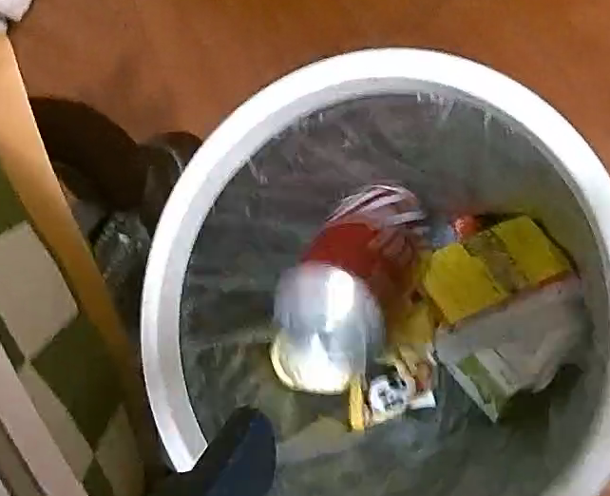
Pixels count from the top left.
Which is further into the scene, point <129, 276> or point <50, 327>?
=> point <129, 276>
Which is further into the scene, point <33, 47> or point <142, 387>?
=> point <33, 47>
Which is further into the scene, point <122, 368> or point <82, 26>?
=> point <82, 26>
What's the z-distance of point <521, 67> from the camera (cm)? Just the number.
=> 50.0
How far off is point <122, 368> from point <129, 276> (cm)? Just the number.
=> 16.4
